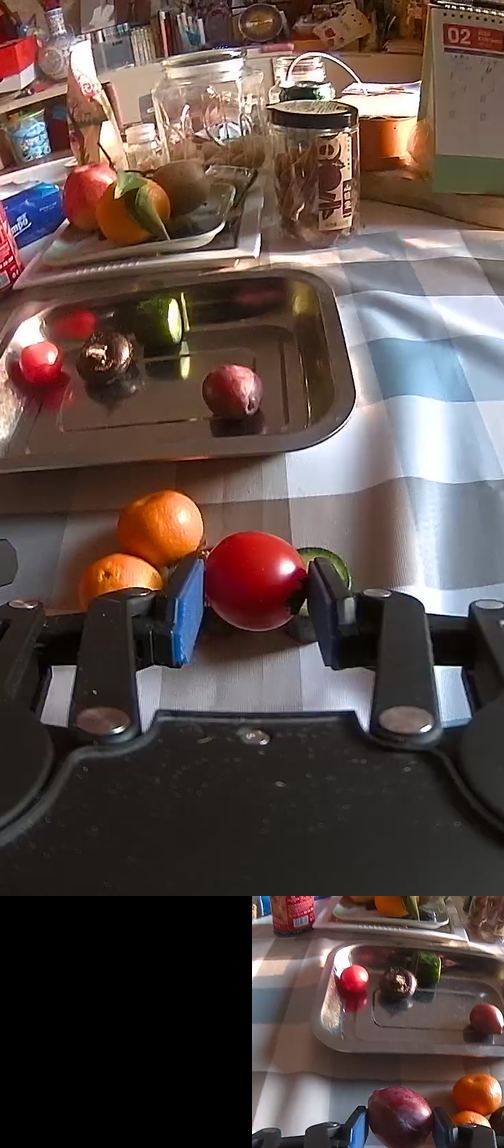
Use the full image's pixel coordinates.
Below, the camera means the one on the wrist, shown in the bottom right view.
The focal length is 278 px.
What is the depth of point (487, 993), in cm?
35.0
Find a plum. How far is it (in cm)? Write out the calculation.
Position in the image: (399, 1118)
Endpoints: (368, 1120), (431, 1117)
Size in pixels = √((431 − 368)² + (1120 − 1117)²) = 63 px
Actual size ≈ 3.1 cm
Depth = focal length × actual size ÷ size in pixels = 278 × 3.1 ÷ 63 = 13.7 cm
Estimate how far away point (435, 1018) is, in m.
0.309
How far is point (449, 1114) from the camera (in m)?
0.234
